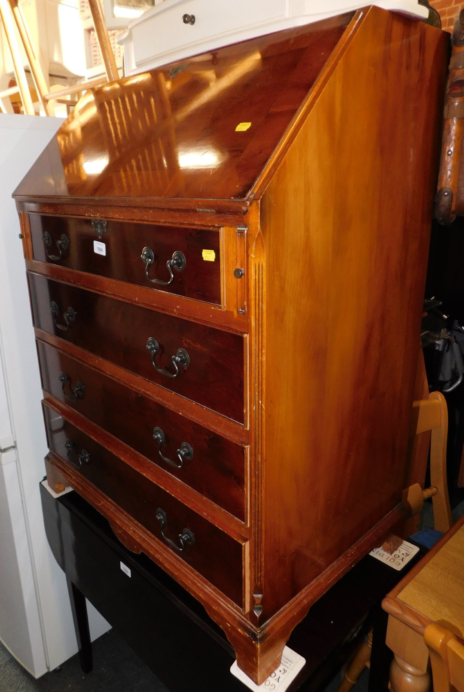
In the actual world, the top drawer located at (x=130, y=253) is how far from the drawer front located at (x=141, y=333)? No need to be exact. Tell me briefly. -> Roughly 15 cm in a straight line.
How much does the bureau side panel measure along its longest side? No need to be exact. Tell me briefly. -> My estimate is 100 cm.
